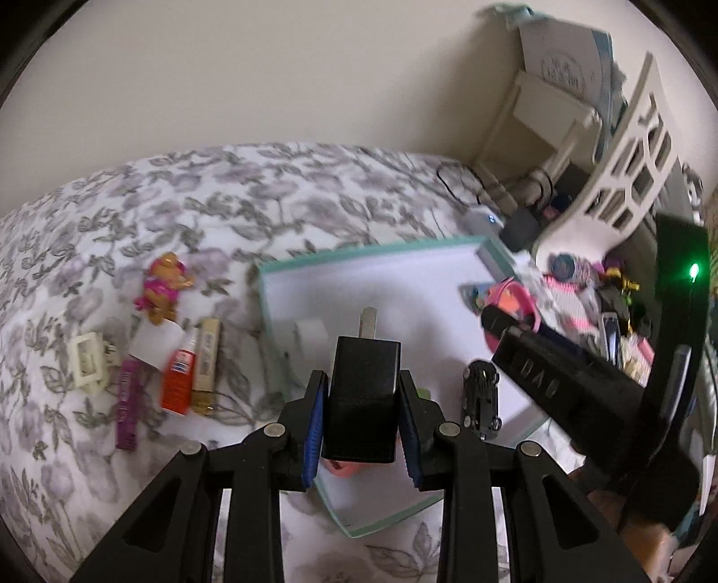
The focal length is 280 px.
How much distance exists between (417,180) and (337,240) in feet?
0.732

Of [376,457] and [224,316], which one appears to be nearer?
[376,457]

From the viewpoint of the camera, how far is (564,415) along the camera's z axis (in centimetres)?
7.5

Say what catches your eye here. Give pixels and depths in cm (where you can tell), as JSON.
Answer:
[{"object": "floral bedspread", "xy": [135, 215], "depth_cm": 27.1}, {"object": "purple stick", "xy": [127, 404]}, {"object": "black toy car", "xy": [483, 399], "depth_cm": 21.2}, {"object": "teal-rimmed tray", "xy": [269, 287], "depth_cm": 25.7}, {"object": "black wall charger", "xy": [362, 399], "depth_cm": 10.2}, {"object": "glue bottle", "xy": [180, 381], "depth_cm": 17.7}]

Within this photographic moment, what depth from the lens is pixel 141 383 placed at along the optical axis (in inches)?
7.07

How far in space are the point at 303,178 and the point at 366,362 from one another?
1.137 ft

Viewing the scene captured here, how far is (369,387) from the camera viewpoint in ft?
0.340

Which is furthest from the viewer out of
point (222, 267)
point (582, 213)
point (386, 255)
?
point (582, 213)

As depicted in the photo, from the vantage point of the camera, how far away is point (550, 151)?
55.4cm

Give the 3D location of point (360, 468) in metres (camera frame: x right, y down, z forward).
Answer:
(0.002, 0.124, 0.188)

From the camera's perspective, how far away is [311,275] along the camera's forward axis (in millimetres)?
271

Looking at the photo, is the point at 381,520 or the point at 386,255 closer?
the point at 381,520

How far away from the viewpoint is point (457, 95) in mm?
424

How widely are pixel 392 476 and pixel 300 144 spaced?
0.510 meters

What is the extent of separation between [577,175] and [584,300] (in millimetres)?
449

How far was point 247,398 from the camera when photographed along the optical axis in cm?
20.2

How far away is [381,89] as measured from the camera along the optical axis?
39.6cm

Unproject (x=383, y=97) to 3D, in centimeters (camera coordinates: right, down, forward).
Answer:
(4.9, -40.3, 41.3)
